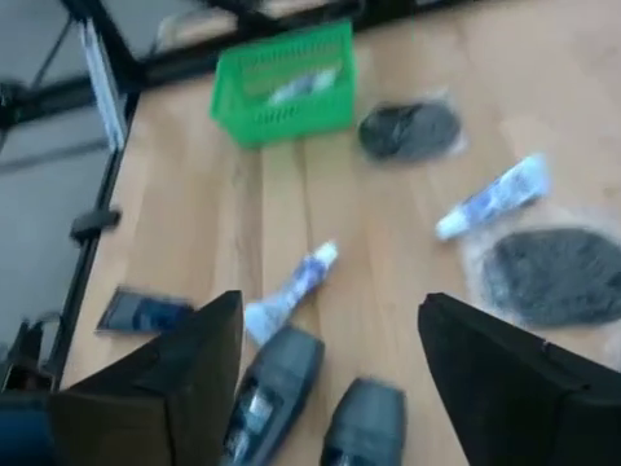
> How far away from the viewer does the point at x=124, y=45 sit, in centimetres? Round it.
approximately 54 cm
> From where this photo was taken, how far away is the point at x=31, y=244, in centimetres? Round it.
approximately 160 cm
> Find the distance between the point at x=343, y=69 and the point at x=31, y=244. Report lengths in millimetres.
approximately 1632 mm
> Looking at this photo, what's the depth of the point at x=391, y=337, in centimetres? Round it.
approximately 31 cm
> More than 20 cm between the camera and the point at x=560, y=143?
yep
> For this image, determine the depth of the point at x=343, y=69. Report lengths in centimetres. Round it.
approximately 46 cm
